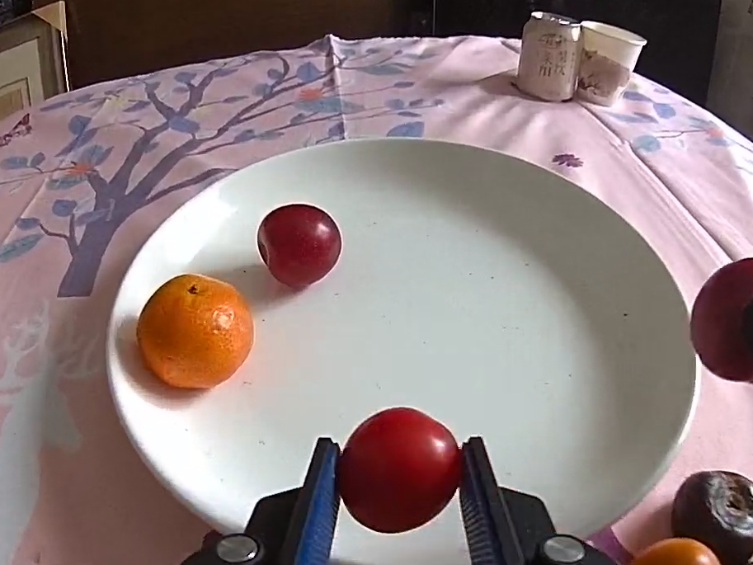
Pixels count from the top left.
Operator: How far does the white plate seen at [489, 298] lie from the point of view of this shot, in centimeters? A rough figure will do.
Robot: 25 cm
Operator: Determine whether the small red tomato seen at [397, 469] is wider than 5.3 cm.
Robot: No
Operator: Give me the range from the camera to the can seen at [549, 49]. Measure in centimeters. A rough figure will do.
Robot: 45 cm
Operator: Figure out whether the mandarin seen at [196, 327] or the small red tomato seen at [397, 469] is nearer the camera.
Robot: The small red tomato
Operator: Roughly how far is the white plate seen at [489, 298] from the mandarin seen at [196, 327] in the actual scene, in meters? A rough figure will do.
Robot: 0.14 m
